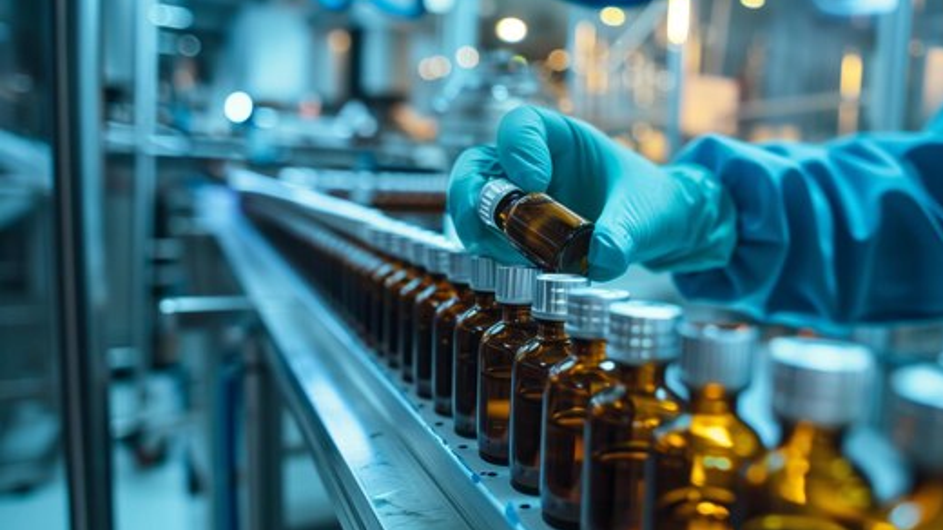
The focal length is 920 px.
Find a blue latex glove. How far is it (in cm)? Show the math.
Pixel: (597, 195)
Edges: (459, 158), (735, 235)
Size in the image = √((735 - 459)² + (235 - 158)²) = 287 px
Actual size ≈ 15.2 cm
Distance = focal length · actual size / size in the image = 920 · 15.2 / 287 = 48.7 cm
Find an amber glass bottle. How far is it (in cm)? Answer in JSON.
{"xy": [626, 434], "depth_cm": 26.5}
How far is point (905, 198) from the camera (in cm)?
56.8
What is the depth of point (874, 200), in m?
0.574
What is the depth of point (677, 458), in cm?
24.1
